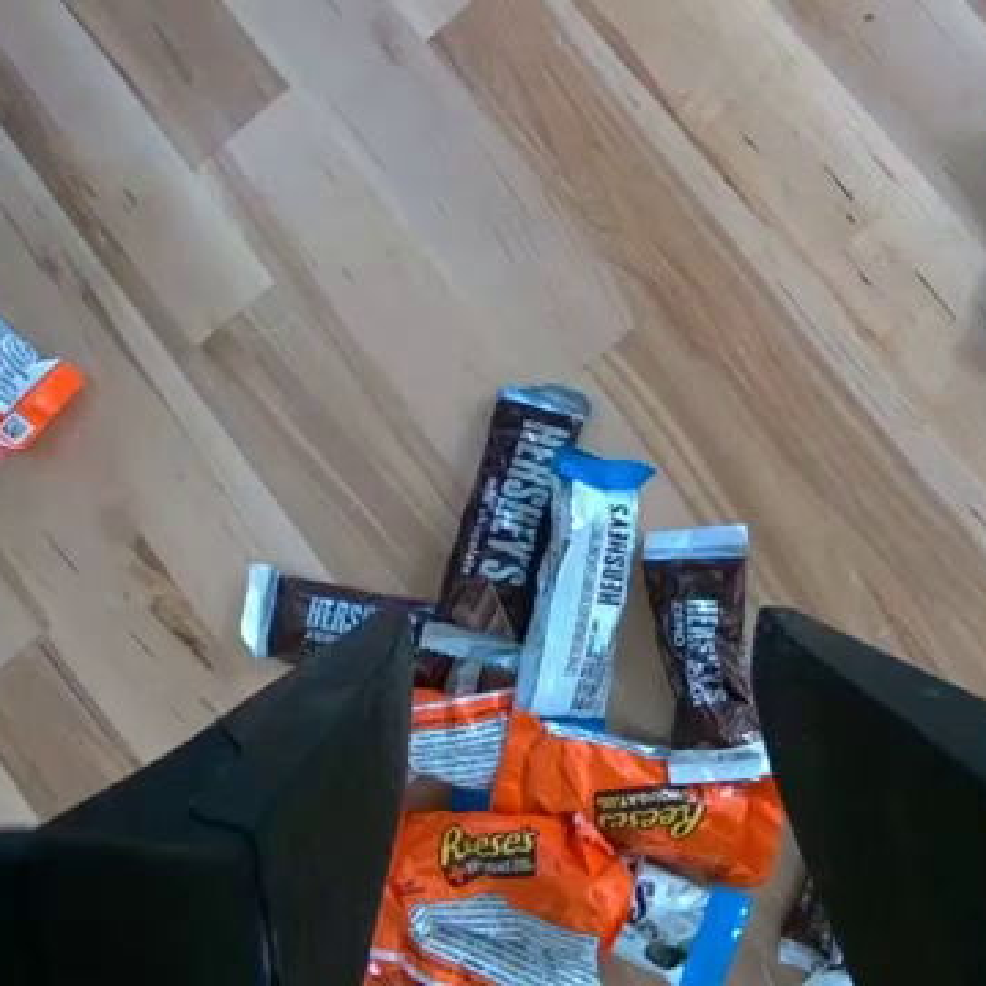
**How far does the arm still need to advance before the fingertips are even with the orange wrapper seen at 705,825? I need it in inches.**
~4.5 inches.

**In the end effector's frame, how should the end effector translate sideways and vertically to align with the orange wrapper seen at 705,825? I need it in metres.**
0.045 metres right; 0.125 metres down.

